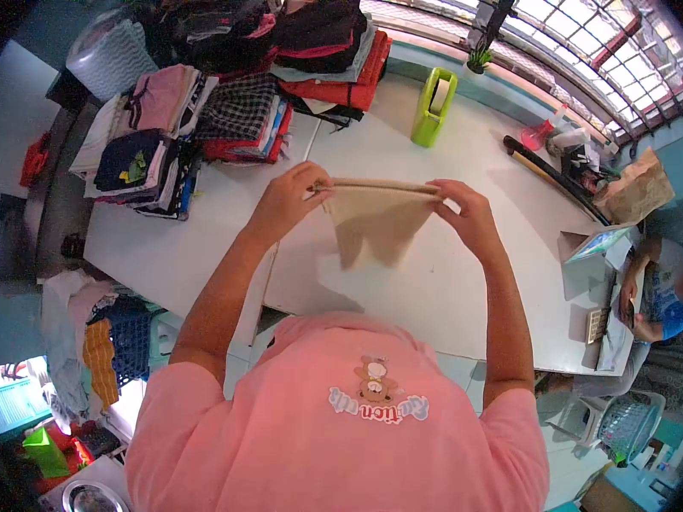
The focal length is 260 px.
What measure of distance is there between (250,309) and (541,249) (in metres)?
0.750

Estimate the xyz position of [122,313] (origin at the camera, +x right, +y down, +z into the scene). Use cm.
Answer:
(-73.1, 18.9, 62.5)

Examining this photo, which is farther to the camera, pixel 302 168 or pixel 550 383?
pixel 550 383

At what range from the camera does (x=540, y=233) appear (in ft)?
1.799

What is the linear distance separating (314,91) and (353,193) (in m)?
0.288

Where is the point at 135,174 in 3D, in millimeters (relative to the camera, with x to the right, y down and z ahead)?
(-387, -155, 360)

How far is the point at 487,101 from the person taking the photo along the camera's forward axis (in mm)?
546

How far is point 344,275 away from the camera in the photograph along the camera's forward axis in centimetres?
56.2

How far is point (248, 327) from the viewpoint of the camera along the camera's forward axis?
56.9 cm

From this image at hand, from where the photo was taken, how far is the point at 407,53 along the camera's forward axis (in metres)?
0.573

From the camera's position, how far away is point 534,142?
54.5 centimetres

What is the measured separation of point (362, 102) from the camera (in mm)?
480

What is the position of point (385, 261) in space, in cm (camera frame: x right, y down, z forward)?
(9.0, 1.2, 53.3)

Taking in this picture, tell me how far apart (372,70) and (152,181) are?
20.32 inches

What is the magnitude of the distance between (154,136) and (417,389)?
1.983 feet

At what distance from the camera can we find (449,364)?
77.0 cm

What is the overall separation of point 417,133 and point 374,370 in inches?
20.30

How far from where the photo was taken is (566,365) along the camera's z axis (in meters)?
0.509

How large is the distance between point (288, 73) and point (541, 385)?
58.38 inches
